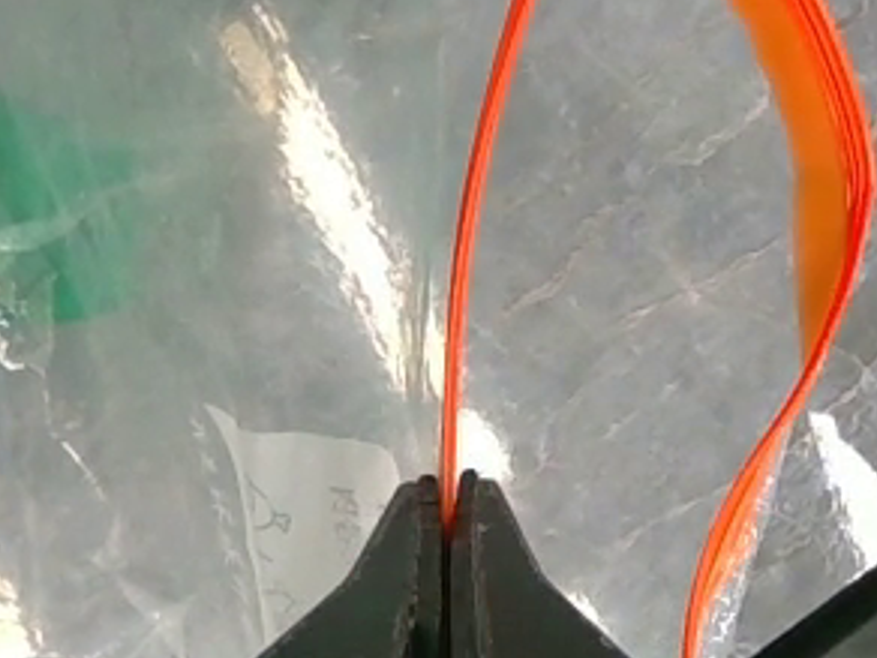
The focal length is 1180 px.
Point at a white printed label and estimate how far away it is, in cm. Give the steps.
Position in the image: (313, 491)
Endpoints: (246, 522), (394, 484)
Apparent size = √((394 − 246)² + (522 − 484)²) = 153 px
Actual size ≈ 4.5 cm
Depth = focal length × actual size / apparent size = 1180 × 4.5 / 153 = 34.7 cm
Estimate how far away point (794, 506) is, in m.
0.41
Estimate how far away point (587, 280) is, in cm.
35.2
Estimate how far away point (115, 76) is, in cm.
28.5
